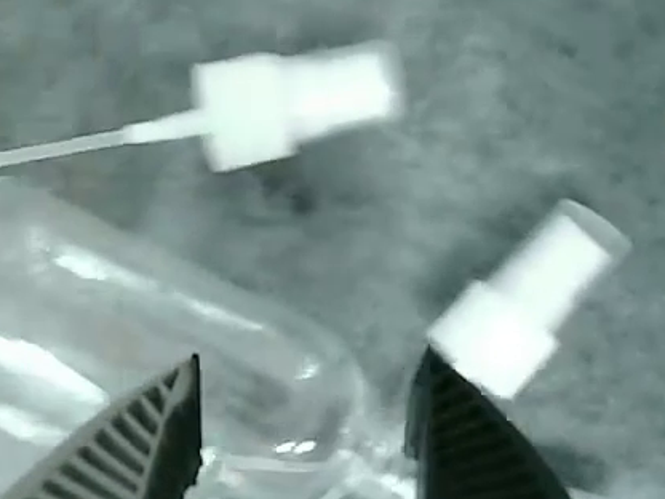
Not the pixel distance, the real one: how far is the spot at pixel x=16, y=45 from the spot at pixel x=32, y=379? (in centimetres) 9 cm
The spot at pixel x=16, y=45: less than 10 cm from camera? No
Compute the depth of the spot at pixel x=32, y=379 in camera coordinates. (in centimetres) 19 cm
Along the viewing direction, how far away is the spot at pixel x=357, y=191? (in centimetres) 18 cm
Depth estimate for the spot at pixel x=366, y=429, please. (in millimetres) 183 mm
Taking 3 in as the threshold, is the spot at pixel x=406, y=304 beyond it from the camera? Yes
